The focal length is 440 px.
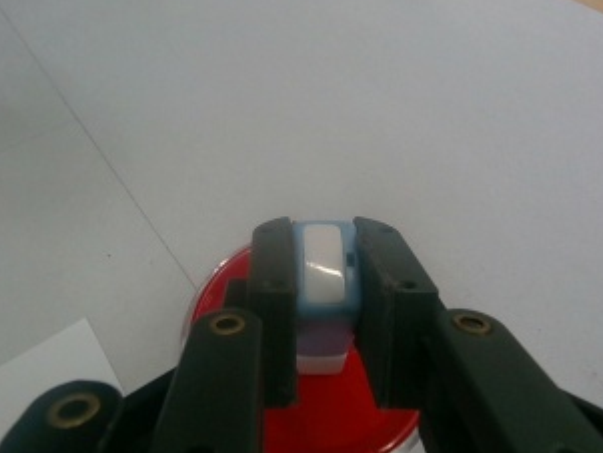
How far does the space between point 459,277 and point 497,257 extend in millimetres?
19

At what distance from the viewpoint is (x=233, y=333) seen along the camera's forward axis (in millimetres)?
62

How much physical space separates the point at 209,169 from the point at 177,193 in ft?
0.06

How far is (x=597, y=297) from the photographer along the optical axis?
16.2 cm

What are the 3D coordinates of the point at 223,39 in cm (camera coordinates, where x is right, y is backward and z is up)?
(-4.5, -24.6, 10.6)

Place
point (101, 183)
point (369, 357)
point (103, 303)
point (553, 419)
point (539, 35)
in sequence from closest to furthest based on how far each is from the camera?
point (553, 419), point (369, 357), point (103, 303), point (101, 183), point (539, 35)

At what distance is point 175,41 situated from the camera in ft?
0.80

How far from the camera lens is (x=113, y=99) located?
0.701 feet

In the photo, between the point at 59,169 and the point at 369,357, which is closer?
the point at 369,357

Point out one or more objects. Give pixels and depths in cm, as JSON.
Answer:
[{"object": "white-and-blue stamp", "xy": [321, 267], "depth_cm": 8.0}]

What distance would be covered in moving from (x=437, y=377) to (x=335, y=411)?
2.52 inches

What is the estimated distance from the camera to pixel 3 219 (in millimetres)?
169

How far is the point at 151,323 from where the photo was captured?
147 millimetres

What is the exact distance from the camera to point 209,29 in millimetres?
252

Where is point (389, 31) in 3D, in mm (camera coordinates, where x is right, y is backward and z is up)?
(51, -258, 114)

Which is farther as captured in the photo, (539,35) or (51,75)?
(539,35)

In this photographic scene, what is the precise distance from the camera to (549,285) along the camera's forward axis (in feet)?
0.54

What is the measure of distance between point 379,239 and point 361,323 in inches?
0.62
